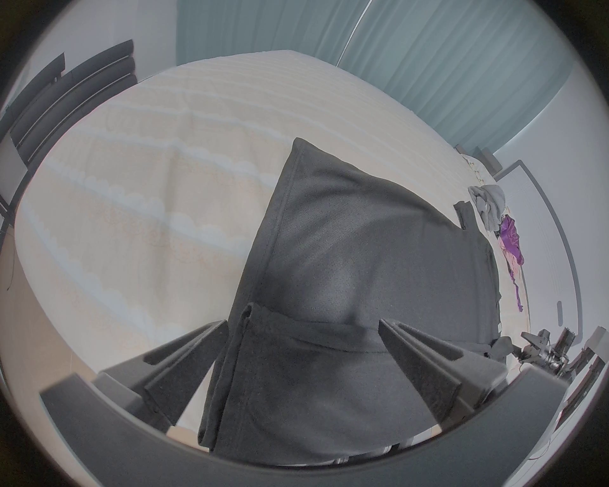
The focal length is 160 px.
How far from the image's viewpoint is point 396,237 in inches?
6.90

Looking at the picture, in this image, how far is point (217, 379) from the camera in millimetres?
80

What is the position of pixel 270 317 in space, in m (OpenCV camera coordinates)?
(-0.023, 0.050, 0.105)

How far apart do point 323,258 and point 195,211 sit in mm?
113

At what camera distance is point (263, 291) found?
0.111m

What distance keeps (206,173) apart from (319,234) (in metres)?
0.122

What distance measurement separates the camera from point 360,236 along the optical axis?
0.157 m

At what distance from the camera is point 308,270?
12.7 centimetres

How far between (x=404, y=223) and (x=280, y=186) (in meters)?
0.157

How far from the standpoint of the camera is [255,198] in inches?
5.62

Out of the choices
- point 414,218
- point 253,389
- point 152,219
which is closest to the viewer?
point 253,389

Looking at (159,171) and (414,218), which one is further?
(414,218)

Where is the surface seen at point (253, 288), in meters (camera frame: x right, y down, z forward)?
(-0.035, 0.032, 0.110)

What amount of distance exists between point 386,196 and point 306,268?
0.144 meters

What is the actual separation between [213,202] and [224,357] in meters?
0.120

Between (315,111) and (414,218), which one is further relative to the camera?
(315,111)

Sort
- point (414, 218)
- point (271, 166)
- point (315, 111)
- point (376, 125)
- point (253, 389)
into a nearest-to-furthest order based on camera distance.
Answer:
point (253, 389) < point (271, 166) < point (414, 218) < point (315, 111) < point (376, 125)

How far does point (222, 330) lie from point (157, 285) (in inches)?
2.29

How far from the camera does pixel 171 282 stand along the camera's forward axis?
9.5 centimetres

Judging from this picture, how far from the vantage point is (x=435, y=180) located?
32.0 cm

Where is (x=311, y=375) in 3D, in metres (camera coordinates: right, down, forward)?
(0.005, 0.093, 0.097)

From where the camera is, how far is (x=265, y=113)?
204mm
